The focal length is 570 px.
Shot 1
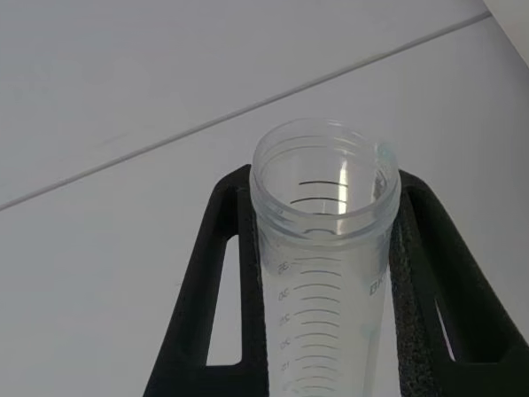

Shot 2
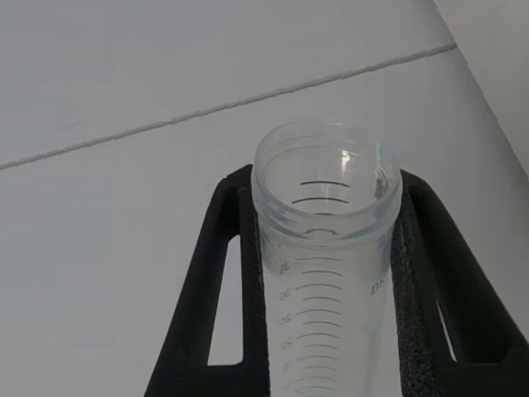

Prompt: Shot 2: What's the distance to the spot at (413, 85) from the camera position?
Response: ~43.4 cm

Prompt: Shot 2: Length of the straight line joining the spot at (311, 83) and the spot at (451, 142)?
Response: ~11.3 cm

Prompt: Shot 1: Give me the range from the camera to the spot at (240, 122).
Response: ~42.4 cm

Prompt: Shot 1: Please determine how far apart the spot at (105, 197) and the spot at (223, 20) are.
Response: ~16.8 cm

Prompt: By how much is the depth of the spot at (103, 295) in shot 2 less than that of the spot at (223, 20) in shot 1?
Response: 7.9 cm

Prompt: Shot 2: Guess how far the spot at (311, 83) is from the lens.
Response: ~43.7 cm

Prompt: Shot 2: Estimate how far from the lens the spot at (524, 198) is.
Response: ~39.8 cm

